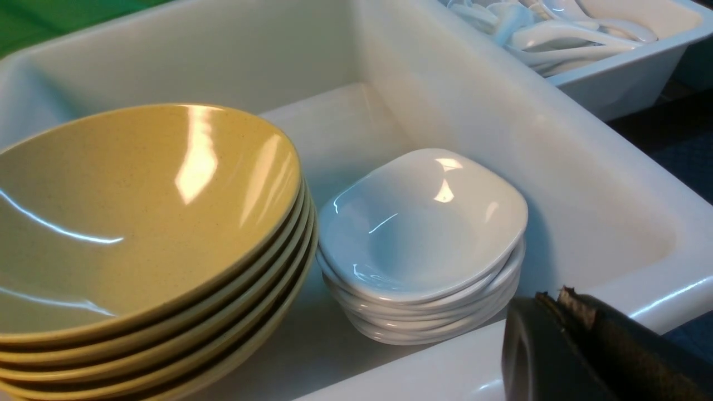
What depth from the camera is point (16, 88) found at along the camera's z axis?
1.616ft

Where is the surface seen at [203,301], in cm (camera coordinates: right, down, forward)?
(-7.2, 4.4, 23.4)

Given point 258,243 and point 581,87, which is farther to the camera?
point 581,87

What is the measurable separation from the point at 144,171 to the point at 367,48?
0.308m

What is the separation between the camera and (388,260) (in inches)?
13.07

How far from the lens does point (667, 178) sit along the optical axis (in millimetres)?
216

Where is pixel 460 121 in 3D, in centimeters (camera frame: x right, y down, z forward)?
(7.8, -6.5, 38.4)

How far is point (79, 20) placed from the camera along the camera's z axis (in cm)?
58.6

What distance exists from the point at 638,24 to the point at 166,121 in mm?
430

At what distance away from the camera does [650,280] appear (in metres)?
0.187

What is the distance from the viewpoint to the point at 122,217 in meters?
0.346

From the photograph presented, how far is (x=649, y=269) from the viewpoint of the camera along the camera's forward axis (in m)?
0.191

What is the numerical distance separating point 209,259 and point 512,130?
0.674ft

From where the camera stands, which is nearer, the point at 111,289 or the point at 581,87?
the point at 111,289

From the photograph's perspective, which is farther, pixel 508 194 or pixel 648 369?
pixel 508 194

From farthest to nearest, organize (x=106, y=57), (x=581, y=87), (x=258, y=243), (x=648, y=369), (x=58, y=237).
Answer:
1. (x=106, y=57)
2. (x=581, y=87)
3. (x=58, y=237)
4. (x=258, y=243)
5. (x=648, y=369)

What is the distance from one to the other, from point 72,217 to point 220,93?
286mm

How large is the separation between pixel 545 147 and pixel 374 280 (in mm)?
126

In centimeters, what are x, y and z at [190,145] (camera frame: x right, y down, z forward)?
(-11.9, -4.3, 35.7)

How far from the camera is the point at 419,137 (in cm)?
49.2

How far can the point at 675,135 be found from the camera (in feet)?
1.530

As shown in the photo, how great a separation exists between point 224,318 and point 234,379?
13.8 centimetres

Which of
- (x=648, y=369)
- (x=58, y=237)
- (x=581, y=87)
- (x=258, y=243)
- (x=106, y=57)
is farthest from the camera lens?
(x=106, y=57)
